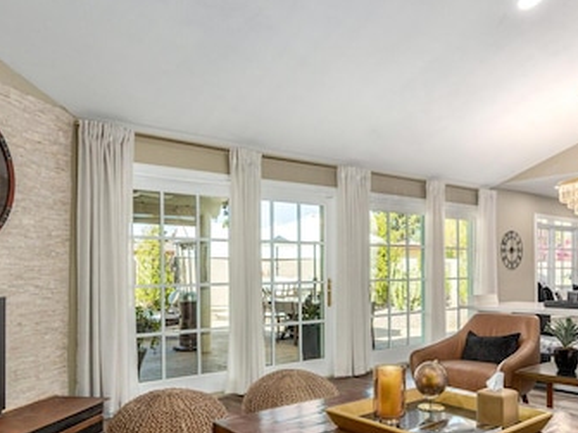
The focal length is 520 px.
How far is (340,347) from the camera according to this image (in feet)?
17.3

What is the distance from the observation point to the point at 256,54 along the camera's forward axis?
12.5 ft

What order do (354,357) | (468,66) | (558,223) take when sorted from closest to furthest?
(468,66) < (354,357) < (558,223)

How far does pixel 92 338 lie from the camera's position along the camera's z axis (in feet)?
12.8

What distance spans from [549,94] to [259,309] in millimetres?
3413

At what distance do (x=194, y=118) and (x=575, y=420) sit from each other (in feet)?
11.3

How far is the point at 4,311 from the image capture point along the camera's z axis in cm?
340

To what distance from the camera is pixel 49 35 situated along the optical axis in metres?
3.40

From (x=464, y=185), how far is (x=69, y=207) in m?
4.79

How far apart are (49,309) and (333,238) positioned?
2791mm

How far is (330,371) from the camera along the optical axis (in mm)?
5258

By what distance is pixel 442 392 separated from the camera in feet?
6.87

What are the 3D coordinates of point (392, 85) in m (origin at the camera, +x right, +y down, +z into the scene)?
(0.87, -1.07, 4.43)

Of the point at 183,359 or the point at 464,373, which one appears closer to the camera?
the point at 464,373

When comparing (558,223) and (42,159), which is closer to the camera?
(42,159)

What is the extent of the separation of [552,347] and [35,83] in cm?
492

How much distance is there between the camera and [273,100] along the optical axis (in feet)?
14.2

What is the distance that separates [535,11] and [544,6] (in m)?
0.06

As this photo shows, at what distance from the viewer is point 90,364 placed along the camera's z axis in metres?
3.88

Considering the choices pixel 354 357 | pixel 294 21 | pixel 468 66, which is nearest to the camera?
pixel 294 21

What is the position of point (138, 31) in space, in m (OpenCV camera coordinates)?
(-0.93, -1.13, 3.46)

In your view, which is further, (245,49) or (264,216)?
(264,216)

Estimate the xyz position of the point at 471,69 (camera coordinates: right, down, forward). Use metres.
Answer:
(1.53, -1.20, 4.41)
